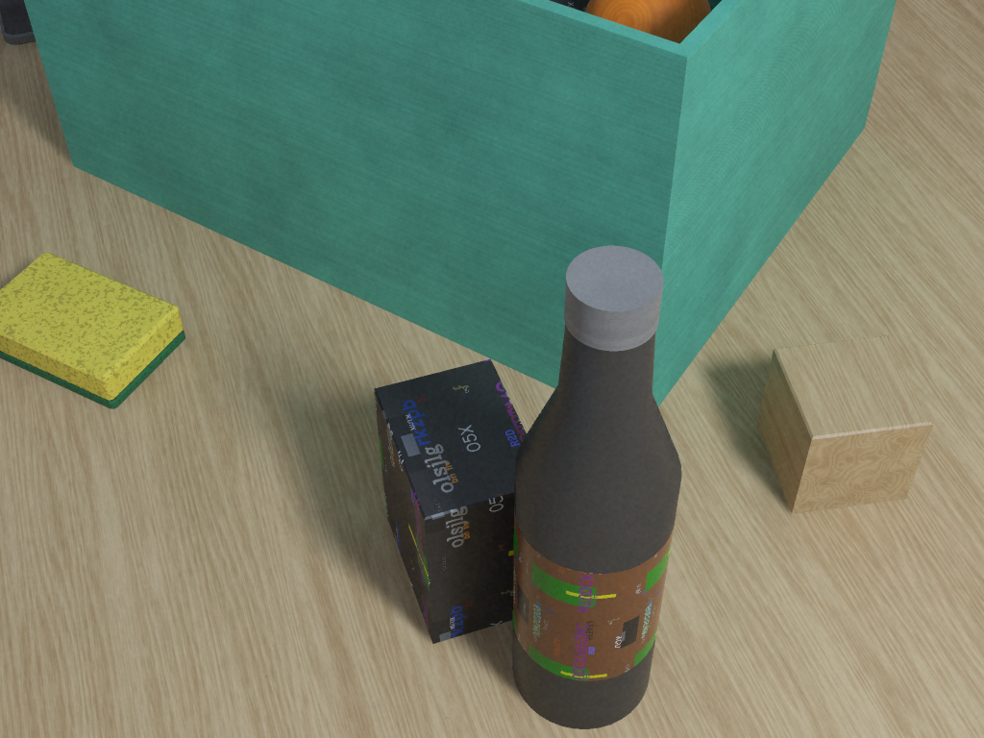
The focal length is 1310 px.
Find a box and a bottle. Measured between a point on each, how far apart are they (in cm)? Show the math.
Box: at (453, 493), depth ≈ 52.1 cm
Bottle: at (595, 504), depth ≈ 44.5 cm
Offset in the image plane ≈ 5.1 cm
Depth offset = 52.1 - 44.5 = 7.6 cm
Distance = sqrt(offset in the image plane^2 + depth offset^2) = sqrt(5.1^2 + 7.6^2) = 9.2 cm
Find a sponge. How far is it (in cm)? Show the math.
Pixel: (85, 330)
Edge pixels: (60, 384), (109, 278)
Size in the image = sqrt((109 - 60)^2 + (384 - 278)^2) = 117 px
Actual size ≈ 6.5 cm
Distance from the camera = focal length * actual size / size in the image = 1310 * 6.5 / 117 = 72.8 cm
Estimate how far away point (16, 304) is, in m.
0.694
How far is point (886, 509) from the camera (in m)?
0.630
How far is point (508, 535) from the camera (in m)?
0.540
